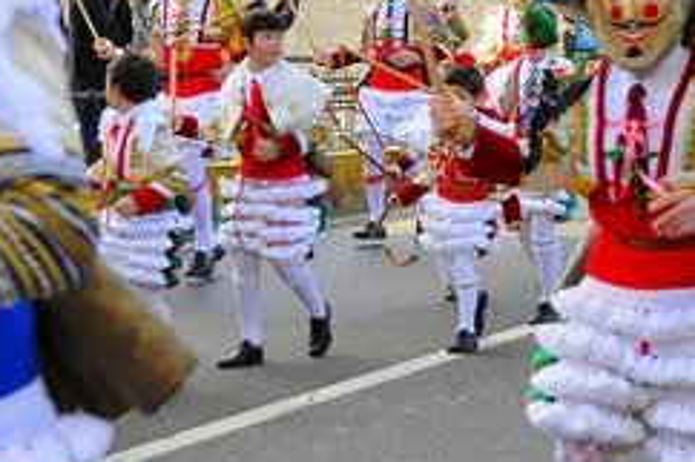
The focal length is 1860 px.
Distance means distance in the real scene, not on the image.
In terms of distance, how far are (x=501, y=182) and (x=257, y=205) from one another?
445 centimetres

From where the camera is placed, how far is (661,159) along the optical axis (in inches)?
208

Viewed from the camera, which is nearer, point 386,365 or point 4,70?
point 4,70

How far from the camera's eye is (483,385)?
9395 mm

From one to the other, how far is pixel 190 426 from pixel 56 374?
204 inches

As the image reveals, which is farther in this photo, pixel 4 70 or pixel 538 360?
pixel 538 360

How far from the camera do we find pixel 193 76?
14317mm

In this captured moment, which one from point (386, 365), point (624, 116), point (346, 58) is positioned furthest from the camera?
point (346, 58)

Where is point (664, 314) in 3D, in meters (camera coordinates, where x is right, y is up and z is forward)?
(0.88, -0.23, 5.16)

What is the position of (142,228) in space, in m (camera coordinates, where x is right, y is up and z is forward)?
(-1.03, 0.02, 9.55)

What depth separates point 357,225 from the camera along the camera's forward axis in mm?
16777

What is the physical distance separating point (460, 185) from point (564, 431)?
5.86 meters

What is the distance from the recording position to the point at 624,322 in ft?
17.0

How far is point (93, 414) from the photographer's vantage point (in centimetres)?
325

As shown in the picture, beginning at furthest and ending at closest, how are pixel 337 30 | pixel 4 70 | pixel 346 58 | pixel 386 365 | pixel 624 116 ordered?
pixel 337 30 > pixel 346 58 > pixel 386 365 > pixel 624 116 > pixel 4 70

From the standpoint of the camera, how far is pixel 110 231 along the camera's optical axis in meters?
9.64

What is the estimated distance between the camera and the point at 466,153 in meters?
5.44

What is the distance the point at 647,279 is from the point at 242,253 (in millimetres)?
4946

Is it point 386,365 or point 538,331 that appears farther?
point 386,365

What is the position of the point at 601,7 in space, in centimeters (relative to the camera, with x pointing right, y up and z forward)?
(74, 65, 540)

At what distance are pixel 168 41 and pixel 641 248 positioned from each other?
361 inches

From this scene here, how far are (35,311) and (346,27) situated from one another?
45280 millimetres

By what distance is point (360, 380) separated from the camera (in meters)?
9.53
